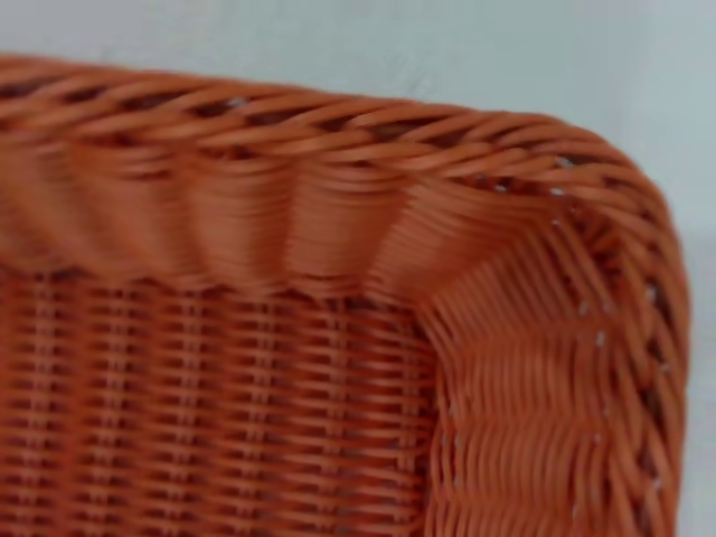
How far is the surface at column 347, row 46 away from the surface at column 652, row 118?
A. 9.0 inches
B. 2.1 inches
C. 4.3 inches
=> C. 4.3 inches
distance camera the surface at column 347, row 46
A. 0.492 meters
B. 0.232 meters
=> B. 0.232 meters
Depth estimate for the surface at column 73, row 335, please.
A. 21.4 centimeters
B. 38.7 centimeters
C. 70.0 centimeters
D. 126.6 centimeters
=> A. 21.4 centimeters
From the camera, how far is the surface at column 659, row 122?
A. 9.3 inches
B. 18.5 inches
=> A. 9.3 inches
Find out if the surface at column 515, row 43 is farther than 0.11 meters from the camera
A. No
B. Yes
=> B. Yes
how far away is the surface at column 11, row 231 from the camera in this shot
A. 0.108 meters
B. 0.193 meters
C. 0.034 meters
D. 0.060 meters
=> B. 0.193 meters
